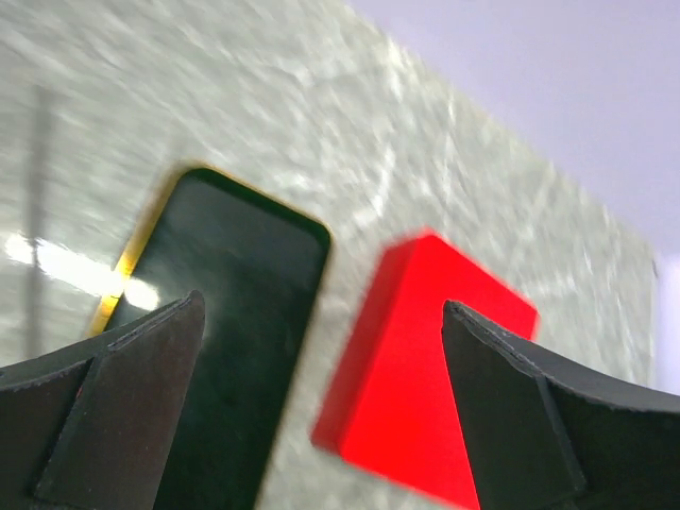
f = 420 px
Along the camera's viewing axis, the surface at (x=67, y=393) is 0.076 m out.
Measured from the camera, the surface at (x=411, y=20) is 0.569 m away.
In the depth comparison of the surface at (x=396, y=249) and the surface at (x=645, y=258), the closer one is the surface at (x=396, y=249).
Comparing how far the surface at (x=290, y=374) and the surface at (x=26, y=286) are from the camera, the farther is the surface at (x=290, y=374).
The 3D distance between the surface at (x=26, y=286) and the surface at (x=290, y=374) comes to 0.242 m.
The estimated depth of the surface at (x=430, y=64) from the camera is 0.622 m.
